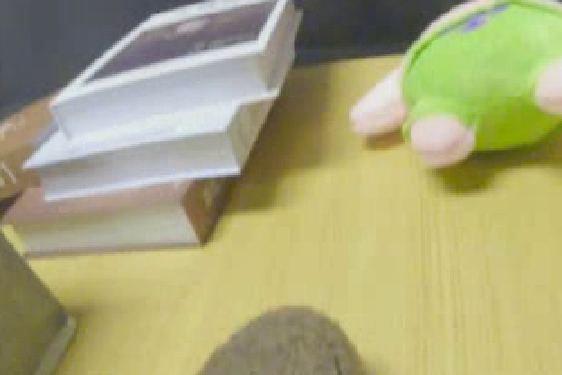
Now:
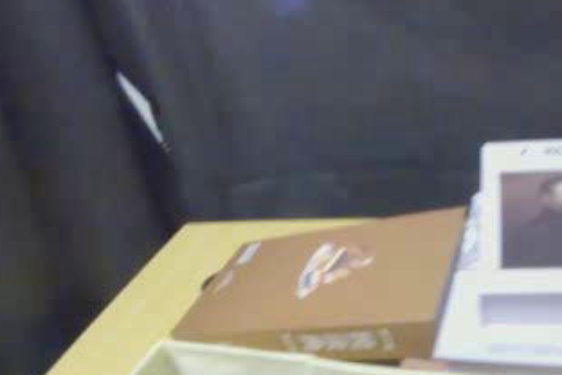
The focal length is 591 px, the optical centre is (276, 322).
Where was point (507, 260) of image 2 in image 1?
[92, 78]
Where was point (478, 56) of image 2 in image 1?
out of view
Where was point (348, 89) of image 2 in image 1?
[73, 6]
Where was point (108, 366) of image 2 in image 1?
out of view
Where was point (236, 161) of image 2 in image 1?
out of view
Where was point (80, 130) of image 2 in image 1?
out of view
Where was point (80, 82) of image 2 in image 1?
out of view
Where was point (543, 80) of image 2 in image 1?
out of view
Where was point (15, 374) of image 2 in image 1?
out of view
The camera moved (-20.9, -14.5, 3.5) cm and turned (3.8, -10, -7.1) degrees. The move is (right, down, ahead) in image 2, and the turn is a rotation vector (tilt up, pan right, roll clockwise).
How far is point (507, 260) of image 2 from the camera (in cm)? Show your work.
Same point in image 1: (92, 78)
Lens distortion: too large to triangulate
Estimated depth ≈ 40.1 cm
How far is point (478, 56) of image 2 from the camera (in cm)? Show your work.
Same point in image 1: out of view, so can't triangulate
Estimated depth ≈ 67.1 cm
